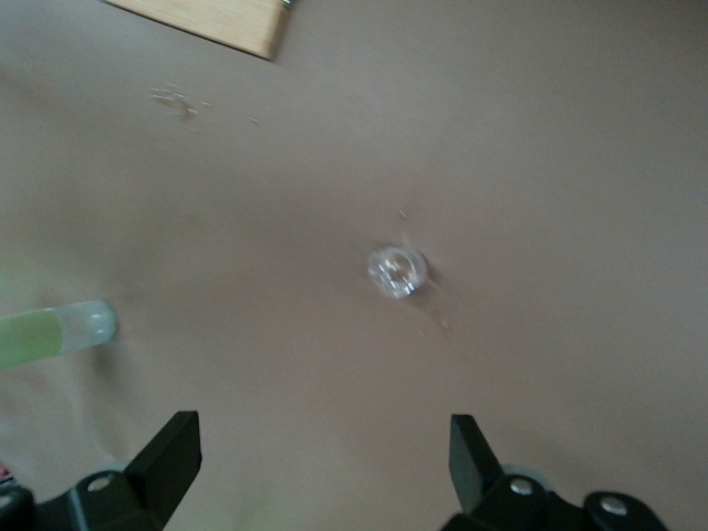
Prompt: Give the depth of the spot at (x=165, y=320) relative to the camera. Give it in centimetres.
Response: Looks like 63.6 centimetres.

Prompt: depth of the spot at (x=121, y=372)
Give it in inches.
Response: It's roughly 26.9 inches from the lens.

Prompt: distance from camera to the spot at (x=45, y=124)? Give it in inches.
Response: 27.6 inches.

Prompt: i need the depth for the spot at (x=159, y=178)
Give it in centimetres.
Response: I'd estimate 61.5 centimetres.

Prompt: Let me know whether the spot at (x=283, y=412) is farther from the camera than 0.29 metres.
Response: Yep

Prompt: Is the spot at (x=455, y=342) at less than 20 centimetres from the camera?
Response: Nope

